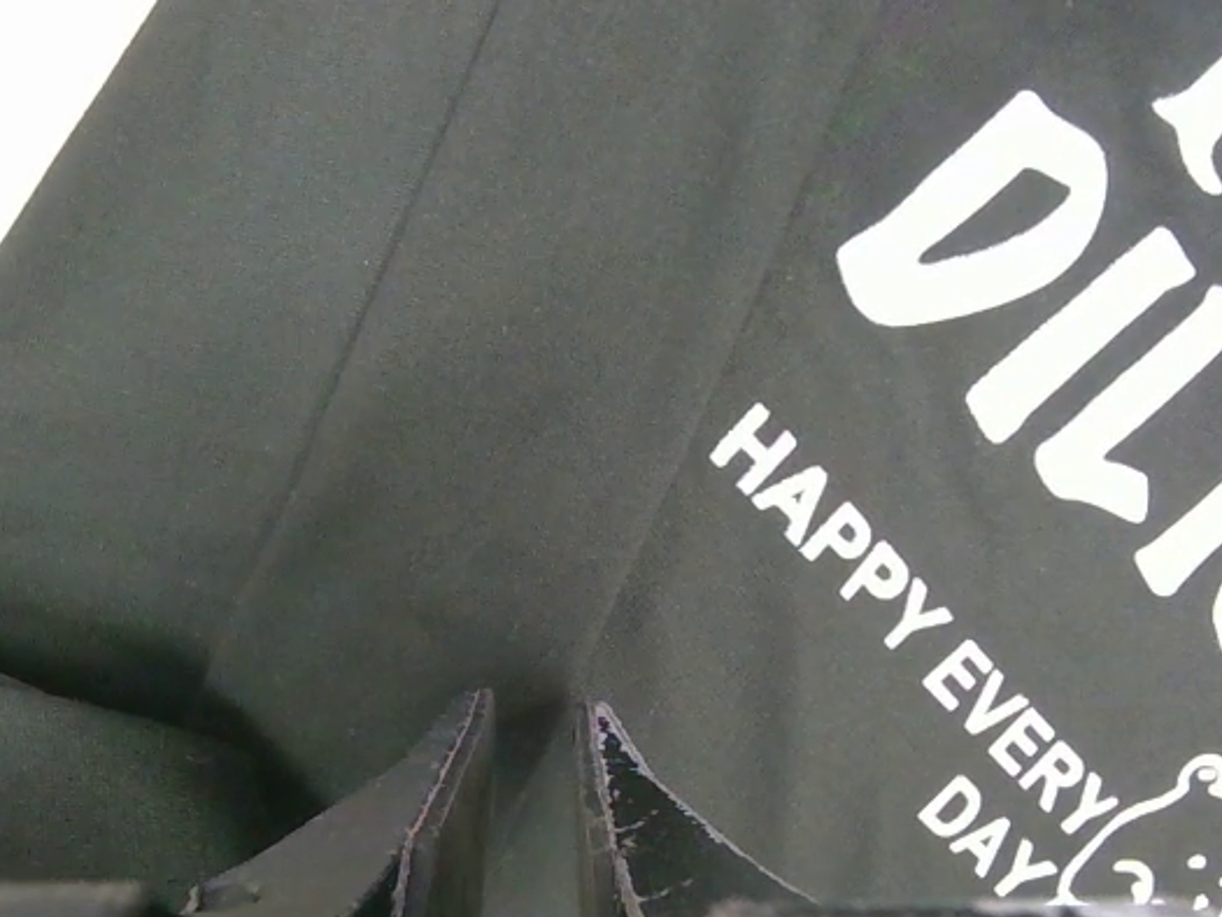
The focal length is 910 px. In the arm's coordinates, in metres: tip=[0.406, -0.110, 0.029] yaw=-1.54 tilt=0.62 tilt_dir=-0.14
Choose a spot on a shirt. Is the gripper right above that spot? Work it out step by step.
Shirt: pixel (522, 350)
Going straight down, the gripper lands at: (530, 704)
Gap right in the picture ~ -0.001 m
Gap up in the picture ~ 0.058 m
Picture right, in the arm's axes = (cos(yaw), sin(yaw)) = (cos(-1.54), sin(-1.54)) = (0.031, -1.000)
Picture up, in the arm's axes = (-sin(yaw), cos(yaw)) = (1.000, 0.031)
Move = gap right * picture right + gap up * picture up = -0.001 * (0.031, -1.000) + 0.058 * (1.000, 0.031) = (0.058, 0.003) m
New position = tip + move = (0.406, -0.110) + (0.058, 0.003) = (0.464, -0.107) m
Length of the move = sqrt(0.058**2 + 0.003**2) = 0.058 m
Lined up (within 0.02 m)? 0.058 >= 0.02, so no
